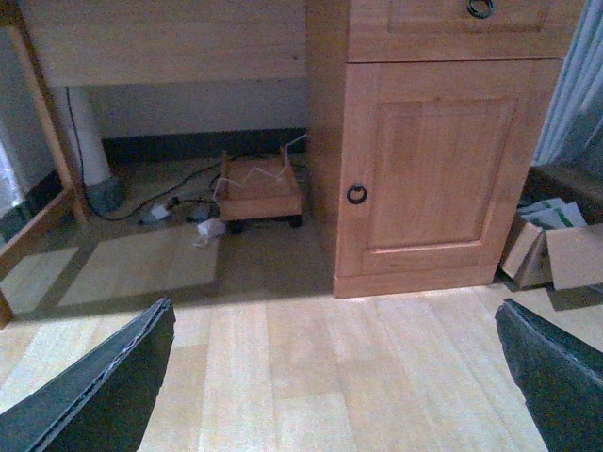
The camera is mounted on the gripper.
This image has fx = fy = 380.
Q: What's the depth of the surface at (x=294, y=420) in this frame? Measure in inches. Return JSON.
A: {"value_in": 25.7}
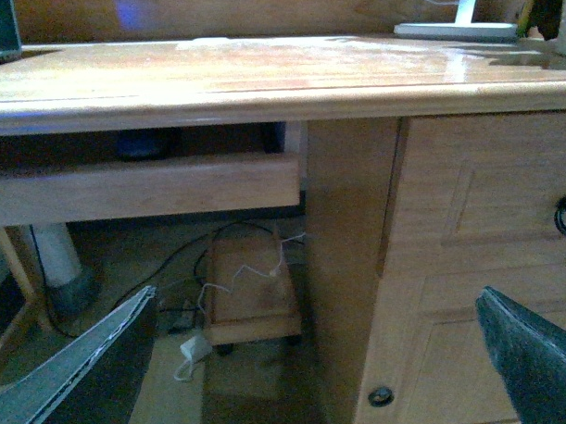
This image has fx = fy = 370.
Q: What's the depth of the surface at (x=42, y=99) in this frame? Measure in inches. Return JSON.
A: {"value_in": 11.7}
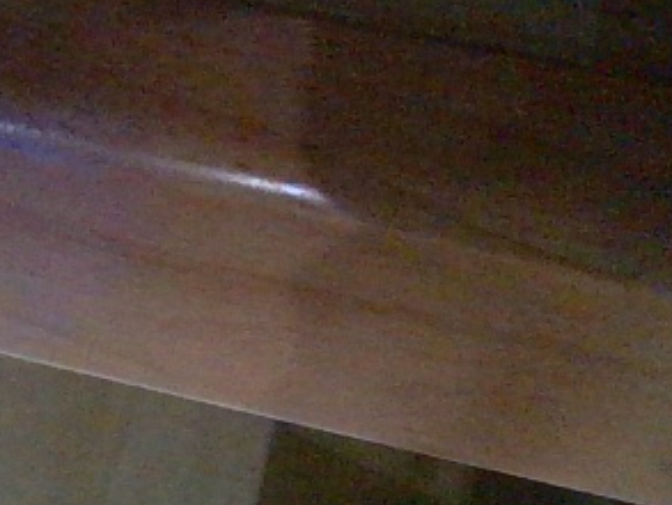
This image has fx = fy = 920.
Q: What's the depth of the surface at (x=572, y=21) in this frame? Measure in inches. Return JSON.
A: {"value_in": 3.9}
